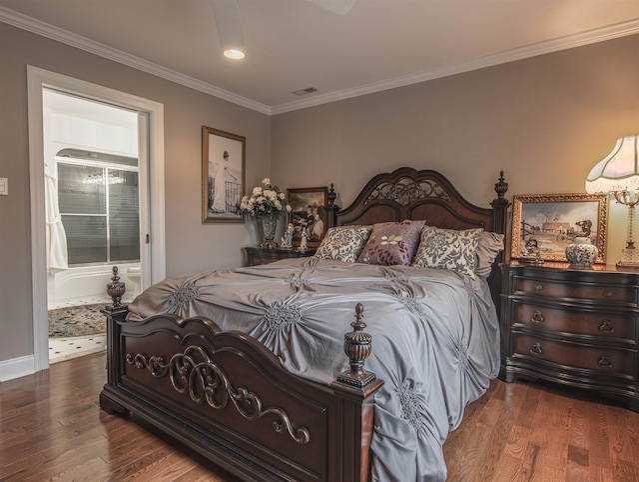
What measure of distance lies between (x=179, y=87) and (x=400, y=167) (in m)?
2.33

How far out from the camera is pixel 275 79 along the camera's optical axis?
12.3 ft

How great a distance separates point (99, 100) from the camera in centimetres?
320

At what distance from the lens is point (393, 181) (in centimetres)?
370

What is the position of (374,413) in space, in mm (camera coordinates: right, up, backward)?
(191, -593, -1299)

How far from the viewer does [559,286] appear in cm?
252

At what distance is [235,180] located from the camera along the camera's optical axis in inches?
171

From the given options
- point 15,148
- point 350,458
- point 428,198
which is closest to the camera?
point 350,458

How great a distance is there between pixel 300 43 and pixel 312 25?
0.97 ft

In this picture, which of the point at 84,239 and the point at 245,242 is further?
the point at 84,239

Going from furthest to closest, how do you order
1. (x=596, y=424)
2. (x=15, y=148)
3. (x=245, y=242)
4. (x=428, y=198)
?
1. (x=245, y=242)
2. (x=428, y=198)
3. (x=15, y=148)
4. (x=596, y=424)

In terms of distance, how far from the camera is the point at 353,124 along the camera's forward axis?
13.3ft

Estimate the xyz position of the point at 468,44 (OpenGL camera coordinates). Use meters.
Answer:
(1.18, 1.55, -2.99)

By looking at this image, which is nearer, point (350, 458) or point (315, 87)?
point (350, 458)

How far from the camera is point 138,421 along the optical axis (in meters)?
2.15

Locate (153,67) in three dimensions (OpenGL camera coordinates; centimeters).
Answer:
(-153, 159, -346)

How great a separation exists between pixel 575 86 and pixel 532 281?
5.14ft

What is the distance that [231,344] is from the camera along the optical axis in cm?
163

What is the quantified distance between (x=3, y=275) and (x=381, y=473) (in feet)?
9.46

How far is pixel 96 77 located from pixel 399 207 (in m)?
2.86

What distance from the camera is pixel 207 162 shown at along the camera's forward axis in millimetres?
4008

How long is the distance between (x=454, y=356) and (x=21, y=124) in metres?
3.29

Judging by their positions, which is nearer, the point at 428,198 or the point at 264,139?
the point at 428,198
